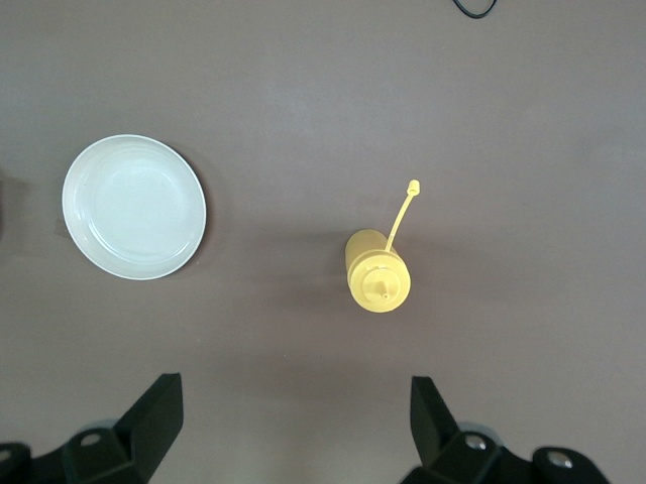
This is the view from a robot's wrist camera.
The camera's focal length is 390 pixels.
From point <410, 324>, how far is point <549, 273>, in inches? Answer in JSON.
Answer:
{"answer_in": 8.3}
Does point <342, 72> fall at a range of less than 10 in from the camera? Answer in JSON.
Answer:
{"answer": false}
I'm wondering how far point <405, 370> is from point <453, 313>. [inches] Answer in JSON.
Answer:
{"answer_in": 4.5}
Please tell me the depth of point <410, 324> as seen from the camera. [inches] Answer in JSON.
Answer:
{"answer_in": 22.6}
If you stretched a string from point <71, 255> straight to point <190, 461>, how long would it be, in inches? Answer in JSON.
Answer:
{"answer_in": 14.8}
